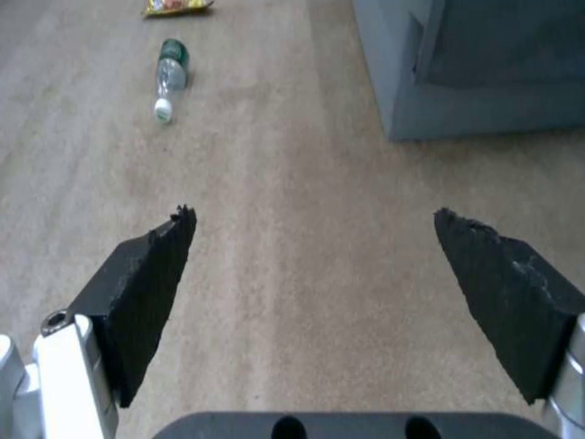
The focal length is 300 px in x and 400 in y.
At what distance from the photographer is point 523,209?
0.436 metres

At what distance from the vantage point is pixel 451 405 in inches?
12.93

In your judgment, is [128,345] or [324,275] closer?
[128,345]

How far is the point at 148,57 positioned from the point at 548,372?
2.776 feet

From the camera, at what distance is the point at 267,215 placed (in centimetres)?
47.2

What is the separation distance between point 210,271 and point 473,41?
15.97 inches

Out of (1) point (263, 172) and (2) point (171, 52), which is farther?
(2) point (171, 52)

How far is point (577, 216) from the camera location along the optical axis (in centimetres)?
42.2

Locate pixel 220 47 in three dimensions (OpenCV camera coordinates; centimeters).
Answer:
(-17.6, -31.7, 72.0)

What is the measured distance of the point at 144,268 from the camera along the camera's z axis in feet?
0.267

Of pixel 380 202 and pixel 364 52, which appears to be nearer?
pixel 380 202

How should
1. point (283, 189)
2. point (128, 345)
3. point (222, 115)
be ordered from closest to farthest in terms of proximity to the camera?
point (128, 345) < point (283, 189) < point (222, 115)

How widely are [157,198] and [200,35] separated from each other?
410 mm

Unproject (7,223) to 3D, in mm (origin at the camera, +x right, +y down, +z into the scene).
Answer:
(-493, 3, 510)

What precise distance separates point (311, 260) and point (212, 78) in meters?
0.419

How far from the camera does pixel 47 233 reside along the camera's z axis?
49.3 centimetres

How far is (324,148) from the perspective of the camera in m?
0.531

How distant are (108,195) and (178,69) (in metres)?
0.243

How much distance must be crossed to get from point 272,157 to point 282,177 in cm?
4.4

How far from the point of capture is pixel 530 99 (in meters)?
0.454

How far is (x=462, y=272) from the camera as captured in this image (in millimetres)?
107

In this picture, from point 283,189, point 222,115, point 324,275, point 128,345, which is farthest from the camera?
point 222,115

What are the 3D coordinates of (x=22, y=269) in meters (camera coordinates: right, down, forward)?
(-0.423, 0.056, 0.462)
